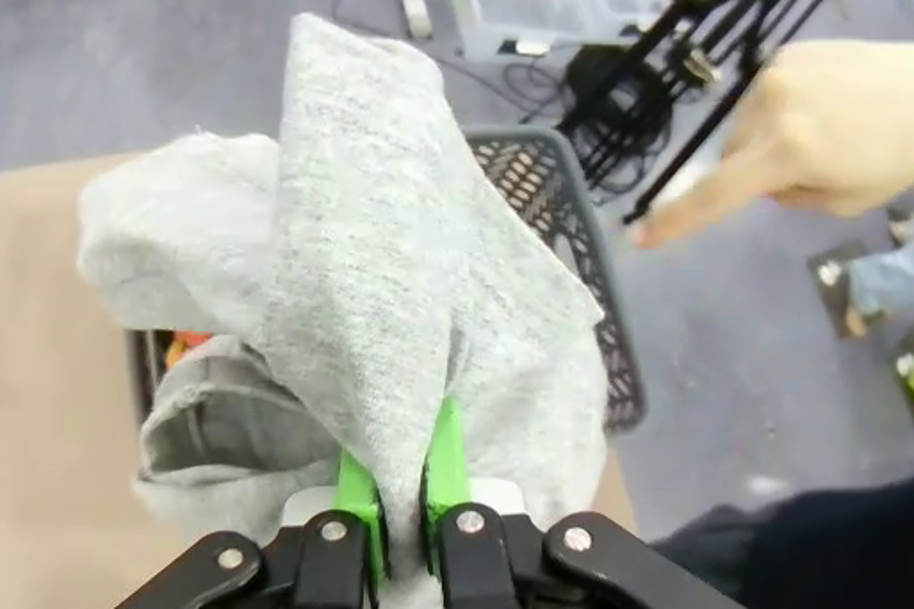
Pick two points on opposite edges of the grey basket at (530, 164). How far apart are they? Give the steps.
True size ≈ 20.8 cm
Edges: (511, 126), (644, 404)
Apparent size = √((644 − 511)² + (404 − 126)²) = 308 px
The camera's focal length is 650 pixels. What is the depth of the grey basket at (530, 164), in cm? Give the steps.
Distance = focal length × true size / apparent size = 650 × 20.8 / 308 = 43.9 cm
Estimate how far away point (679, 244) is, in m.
1.808
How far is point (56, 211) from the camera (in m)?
0.467
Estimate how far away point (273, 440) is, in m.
0.148
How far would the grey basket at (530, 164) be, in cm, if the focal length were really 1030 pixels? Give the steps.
Distance = focal length × true size / apparent size = 1030 × 20.8 / 308 = 69.6 cm
